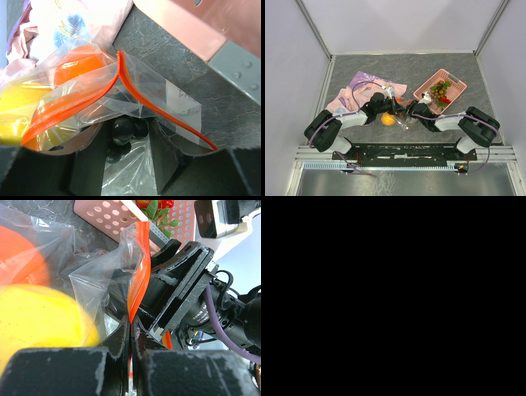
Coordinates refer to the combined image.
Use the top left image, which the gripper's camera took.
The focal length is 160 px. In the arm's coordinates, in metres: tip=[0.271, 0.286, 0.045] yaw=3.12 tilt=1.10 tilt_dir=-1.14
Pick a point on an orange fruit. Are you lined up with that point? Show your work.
Orange fruit: at (77, 61)
Spot straight below the gripper: (128, 116)
Offset right in the image ≈ -0.054 m
Offset up in the image ≈ 0.057 m
Image right, in the arm's axes = (cos(yaw), sin(yaw)) = (cos(3.12), sin(3.12)) = (-1.000, 0.022)
Image up, in the arm's axes = (-sin(yaw), cos(yaw)) = (-0.022, -1.000)
Move = offset right × image right + offset up × image up = -0.054 × (-1.000, 0.022) + 0.057 × (-0.022, -1.000) = (0.053, -0.058) m
Target = tip + move = (0.271, 0.286) + (0.053, -0.058) = (0.324, 0.228) m
Length of the move = √(0.053² + (-0.058)²) = 0.079 m
Lined up (within 0.02 m)? 0.079 ≥ 0.02, so no
